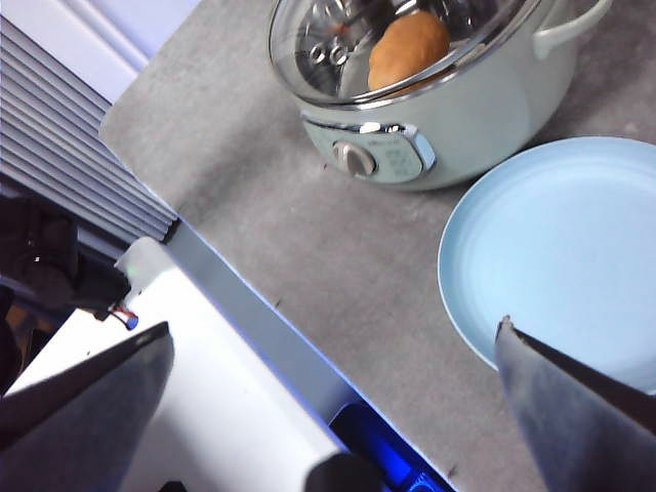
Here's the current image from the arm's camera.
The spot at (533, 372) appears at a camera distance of 111 millimeters.
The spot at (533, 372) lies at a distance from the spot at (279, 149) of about 481 millimeters.
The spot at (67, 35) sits 1230 millimeters from the camera.
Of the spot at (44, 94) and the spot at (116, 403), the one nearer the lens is the spot at (116, 403).
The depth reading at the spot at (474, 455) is 327 millimeters.
